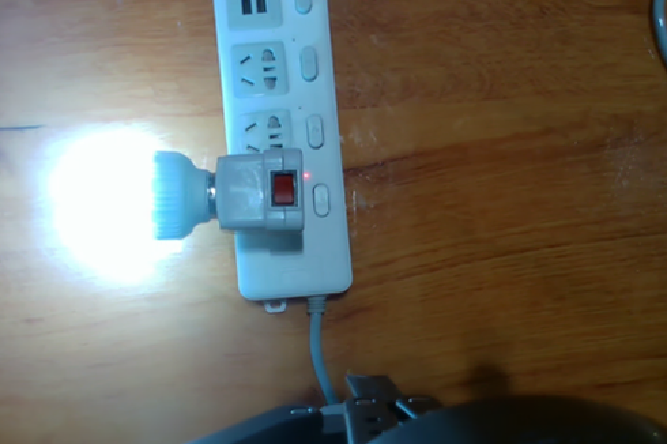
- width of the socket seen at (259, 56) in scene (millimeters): 33
